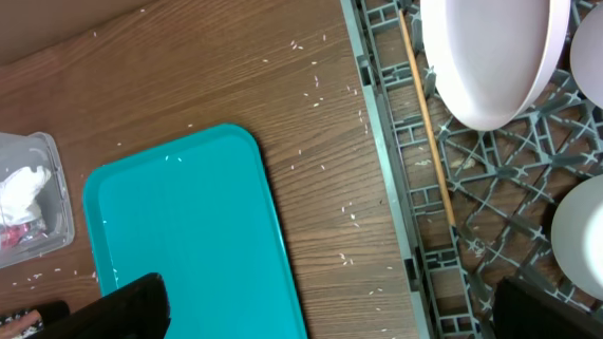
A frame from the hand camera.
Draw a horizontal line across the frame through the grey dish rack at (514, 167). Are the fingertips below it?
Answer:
Yes.
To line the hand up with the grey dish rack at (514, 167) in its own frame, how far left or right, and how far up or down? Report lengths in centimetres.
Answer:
Right by 19.2 cm, then down by 7.7 cm.
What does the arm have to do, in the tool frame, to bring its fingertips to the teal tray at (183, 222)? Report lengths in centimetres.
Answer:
Left by 20.9 cm, then down by 19.8 cm, then forward by 33.2 cm.
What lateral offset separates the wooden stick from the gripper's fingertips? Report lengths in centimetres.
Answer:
Right by 8.0 cm.
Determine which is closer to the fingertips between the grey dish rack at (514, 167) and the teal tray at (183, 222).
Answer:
The grey dish rack.
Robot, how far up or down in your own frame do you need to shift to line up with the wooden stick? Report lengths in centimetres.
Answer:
Up by 5.5 cm.
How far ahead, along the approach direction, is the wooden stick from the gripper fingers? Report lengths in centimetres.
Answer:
33.8 cm.
